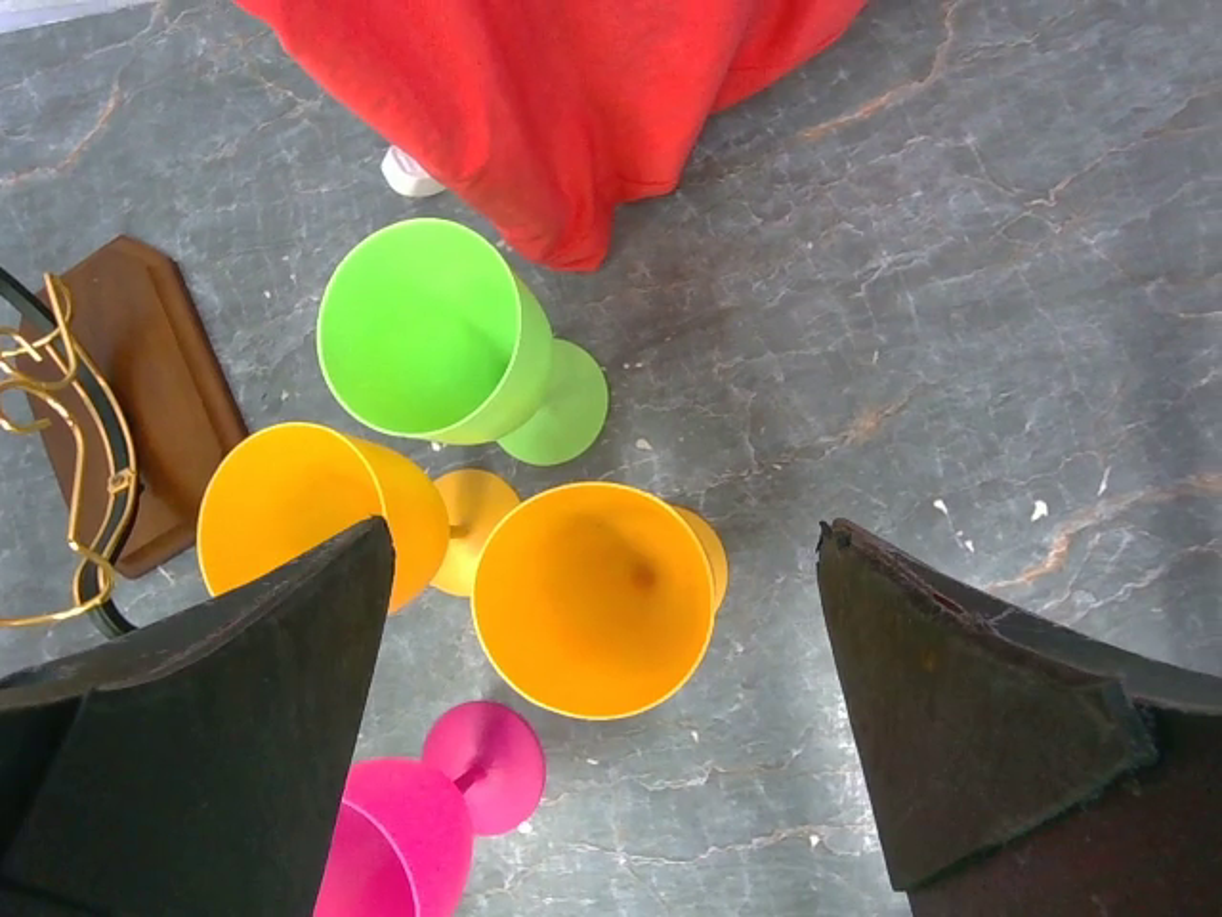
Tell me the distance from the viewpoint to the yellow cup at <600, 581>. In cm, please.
Looks like 34.0 centimeters.
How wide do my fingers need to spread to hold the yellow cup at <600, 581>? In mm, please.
Roughly 85 millimeters.
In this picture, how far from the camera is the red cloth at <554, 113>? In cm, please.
32.7 centimeters or so.
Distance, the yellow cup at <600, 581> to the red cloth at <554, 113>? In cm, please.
About 20.9 centimeters.
